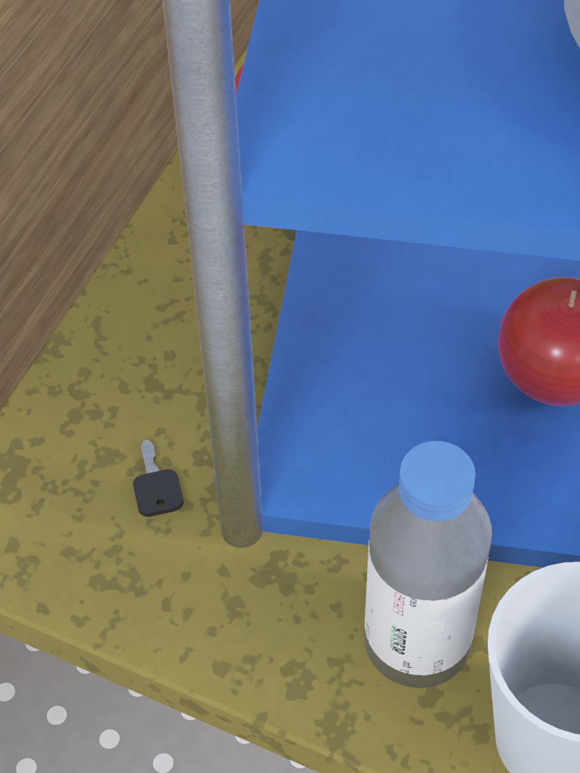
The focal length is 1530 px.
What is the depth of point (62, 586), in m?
0.758
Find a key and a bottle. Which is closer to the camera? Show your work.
Key: at (156, 487), depth ~ 78.4 cm
Bottle: at (426, 568), depth ~ 63.2 cm
Compare the depths: 63.2 < 78.4
Closer: bottle
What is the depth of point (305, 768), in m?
1.494
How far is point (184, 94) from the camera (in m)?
0.511
